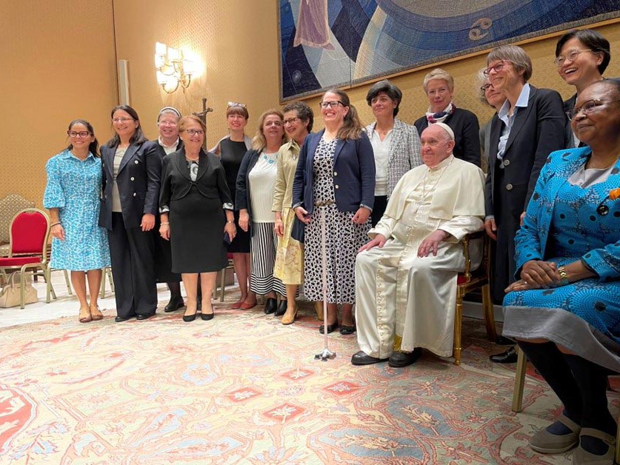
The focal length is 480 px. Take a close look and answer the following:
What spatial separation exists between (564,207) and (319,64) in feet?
12.5

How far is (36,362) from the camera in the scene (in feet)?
10.6

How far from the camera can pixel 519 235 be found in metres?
2.15

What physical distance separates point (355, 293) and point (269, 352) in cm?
73

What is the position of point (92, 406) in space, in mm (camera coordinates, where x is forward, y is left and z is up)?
(2463, 1116, -893)

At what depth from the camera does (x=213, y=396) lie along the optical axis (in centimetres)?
251

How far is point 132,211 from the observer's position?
414 centimetres

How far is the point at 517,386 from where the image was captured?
2.22 meters

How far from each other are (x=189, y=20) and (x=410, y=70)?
4386 mm

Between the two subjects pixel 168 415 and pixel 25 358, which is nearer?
pixel 168 415

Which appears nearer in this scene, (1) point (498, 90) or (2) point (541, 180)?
(2) point (541, 180)

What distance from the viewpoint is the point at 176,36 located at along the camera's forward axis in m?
7.51

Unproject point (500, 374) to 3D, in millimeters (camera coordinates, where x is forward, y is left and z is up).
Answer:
(2696, -1078, -803)

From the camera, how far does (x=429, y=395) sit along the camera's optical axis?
243cm

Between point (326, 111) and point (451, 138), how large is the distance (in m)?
0.96

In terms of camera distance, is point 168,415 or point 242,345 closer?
point 168,415

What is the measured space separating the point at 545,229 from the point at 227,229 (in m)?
2.84

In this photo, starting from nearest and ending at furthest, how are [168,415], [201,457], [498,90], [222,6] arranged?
[201,457] → [168,415] → [498,90] → [222,6]

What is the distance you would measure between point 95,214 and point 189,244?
941mm

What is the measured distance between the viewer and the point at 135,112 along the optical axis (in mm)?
4324

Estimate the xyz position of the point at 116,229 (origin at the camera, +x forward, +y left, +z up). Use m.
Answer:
(4.24, 1.71, 0.02)

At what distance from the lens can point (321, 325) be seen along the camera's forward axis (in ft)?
12.4

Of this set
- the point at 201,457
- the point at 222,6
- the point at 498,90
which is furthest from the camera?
the point at 222,6
